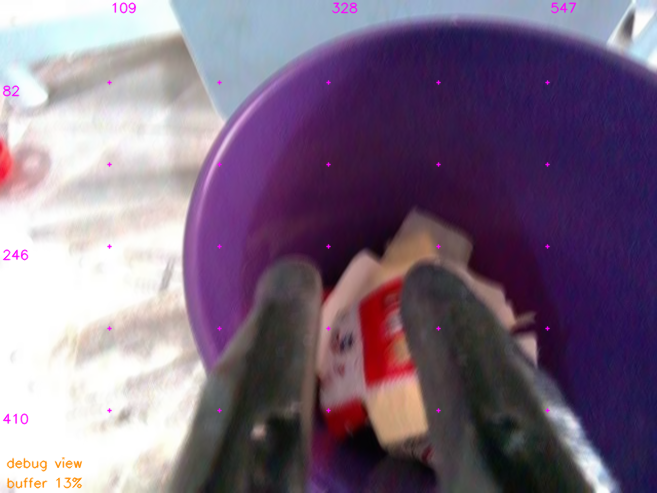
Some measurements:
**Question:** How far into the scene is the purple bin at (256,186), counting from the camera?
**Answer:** 24.2 cm

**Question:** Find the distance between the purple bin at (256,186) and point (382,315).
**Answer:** 14.4 cm

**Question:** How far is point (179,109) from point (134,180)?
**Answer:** 21.4 cm

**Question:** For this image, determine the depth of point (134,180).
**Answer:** 93.1 cm

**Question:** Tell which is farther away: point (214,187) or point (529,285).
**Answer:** Point (529,285)

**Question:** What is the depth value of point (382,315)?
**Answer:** 32.0 cm

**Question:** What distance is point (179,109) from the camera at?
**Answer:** 101.3 cm

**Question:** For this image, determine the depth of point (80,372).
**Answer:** 75.2 cm

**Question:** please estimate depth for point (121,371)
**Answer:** 75.0 cm

